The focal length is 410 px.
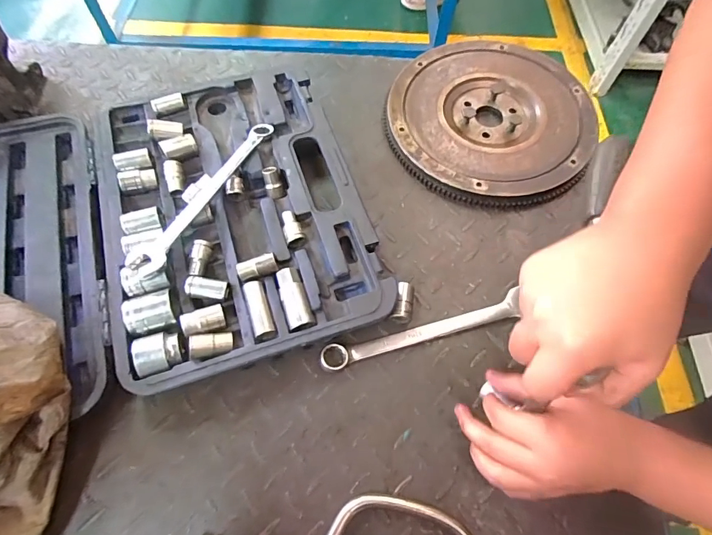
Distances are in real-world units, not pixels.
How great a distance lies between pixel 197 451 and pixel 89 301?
0.599ft

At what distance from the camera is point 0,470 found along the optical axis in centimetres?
31.7

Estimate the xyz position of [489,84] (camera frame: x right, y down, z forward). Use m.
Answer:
(0.187, -0.256, 0.575)

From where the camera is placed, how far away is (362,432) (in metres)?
0.388

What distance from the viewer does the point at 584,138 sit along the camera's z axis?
526 millimetres

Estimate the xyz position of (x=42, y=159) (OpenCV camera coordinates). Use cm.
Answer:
(-38.7, -13.3, 50.8)

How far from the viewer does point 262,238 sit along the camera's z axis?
469 millimetres

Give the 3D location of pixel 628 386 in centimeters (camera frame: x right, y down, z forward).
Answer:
(16.5, 7.2, 24.9)

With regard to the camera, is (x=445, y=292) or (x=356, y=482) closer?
(x=356, y=482)

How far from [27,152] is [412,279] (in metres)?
0.500

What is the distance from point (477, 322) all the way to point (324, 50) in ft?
3.850

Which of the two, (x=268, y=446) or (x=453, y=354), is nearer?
(x=268, y=446)

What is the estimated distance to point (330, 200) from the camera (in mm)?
512

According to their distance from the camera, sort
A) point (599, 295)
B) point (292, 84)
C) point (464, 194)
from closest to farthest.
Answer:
point (599, 295)
point (464, 194)
point (292, 84)

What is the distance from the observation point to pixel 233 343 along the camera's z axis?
1.296 ft

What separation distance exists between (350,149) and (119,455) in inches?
16.91

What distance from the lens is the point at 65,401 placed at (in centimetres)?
35.2

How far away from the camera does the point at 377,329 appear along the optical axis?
0.435 m

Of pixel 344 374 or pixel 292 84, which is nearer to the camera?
pixel 344 374

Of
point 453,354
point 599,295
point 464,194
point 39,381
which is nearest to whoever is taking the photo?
point 599,295

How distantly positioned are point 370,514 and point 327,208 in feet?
1.068

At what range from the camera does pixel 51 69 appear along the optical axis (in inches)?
23.68

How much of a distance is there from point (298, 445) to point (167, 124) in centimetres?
39.8
